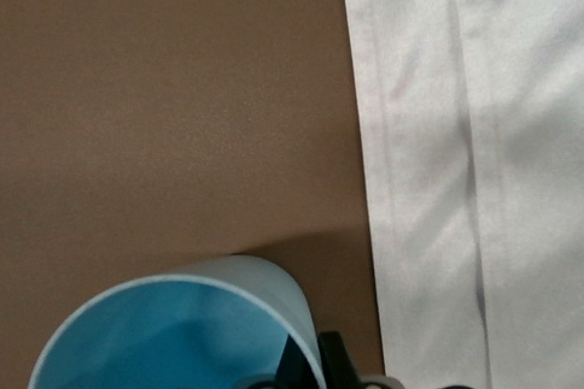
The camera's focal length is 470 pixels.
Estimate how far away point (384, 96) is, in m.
0.186
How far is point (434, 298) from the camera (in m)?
0.193
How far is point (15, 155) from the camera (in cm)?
19.6
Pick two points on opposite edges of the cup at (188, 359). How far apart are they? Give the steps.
Physical span ≈ 8.1 cm
Opposite edges: (43, 349), (321, 369)
Span in pixels = √((321 - 43)² + (369 - 349)²) = 279 px
